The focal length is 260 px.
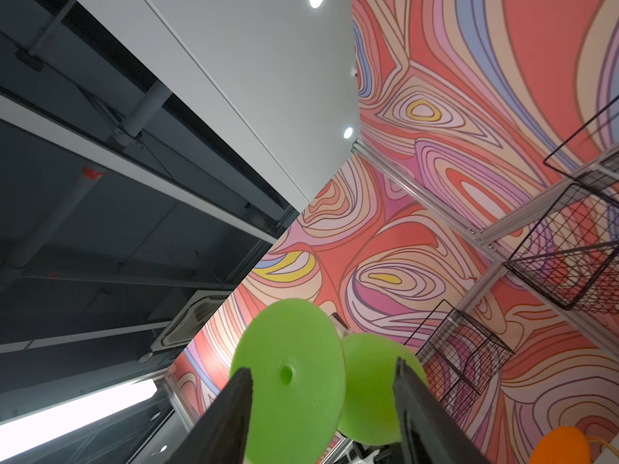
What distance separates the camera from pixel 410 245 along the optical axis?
80.7cm

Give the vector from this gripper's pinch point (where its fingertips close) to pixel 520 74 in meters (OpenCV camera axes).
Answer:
(0.295, -0.260, 0.260)

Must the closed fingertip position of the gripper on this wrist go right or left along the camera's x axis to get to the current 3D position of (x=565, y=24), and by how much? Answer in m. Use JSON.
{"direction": "right", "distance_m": 0.284}

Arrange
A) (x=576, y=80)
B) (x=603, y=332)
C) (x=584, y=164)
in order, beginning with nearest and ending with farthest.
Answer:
(x=576, y=80) → (x=584, y=164) → (x=603, y=332)

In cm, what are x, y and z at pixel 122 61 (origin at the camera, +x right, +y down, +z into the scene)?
(-112.9, -96.2, 162.1)

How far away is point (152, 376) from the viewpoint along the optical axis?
0.870m

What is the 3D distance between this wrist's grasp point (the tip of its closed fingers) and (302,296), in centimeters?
78.9

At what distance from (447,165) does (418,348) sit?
0.481 meters

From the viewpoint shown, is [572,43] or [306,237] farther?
[306,237]

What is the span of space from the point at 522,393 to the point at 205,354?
3.144 ft

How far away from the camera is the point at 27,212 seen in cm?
201.5

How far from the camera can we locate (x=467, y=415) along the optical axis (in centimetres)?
68.0

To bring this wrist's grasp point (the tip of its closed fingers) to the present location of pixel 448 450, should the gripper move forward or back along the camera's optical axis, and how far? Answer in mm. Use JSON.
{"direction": "back", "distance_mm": 37}

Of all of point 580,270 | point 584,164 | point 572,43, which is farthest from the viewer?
point 580,270

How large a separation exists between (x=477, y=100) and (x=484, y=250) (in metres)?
0.452

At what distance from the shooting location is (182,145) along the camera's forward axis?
227.0cm

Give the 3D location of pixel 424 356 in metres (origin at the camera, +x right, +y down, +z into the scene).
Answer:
(0.321, 0.323, 0.709)

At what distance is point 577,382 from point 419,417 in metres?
0.914

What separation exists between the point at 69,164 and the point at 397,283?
2.408 m

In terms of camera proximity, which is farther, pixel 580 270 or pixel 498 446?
pixel 498 446

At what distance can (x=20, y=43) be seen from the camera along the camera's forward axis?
129.1 centimetres

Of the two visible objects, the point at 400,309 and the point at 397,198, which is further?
the point at 397,198

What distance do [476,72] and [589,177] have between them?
21.6cm

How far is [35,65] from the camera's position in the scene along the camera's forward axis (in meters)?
1.350

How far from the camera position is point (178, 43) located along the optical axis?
53.74 inches

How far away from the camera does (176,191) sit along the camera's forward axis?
184.9 centimetres

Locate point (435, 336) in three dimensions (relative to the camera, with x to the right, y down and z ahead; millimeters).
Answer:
(352, 274, 712)
